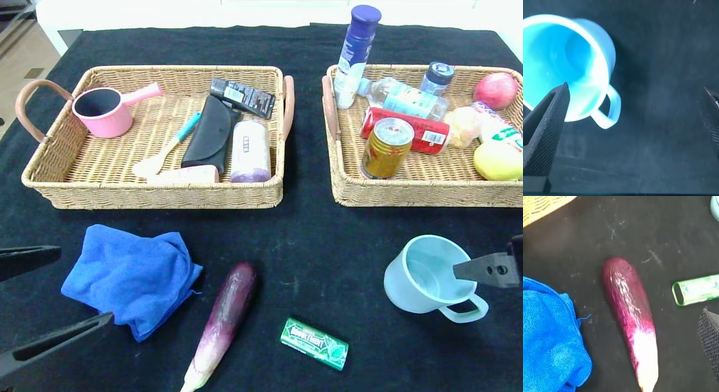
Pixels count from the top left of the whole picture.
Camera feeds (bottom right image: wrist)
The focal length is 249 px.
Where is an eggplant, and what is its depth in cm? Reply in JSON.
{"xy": [631, 316], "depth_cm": 27.4}
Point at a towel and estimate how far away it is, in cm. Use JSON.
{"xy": [536, 340], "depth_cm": 24.3}
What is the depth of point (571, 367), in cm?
23.5
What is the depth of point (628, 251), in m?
0.331
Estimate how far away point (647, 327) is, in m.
0.275
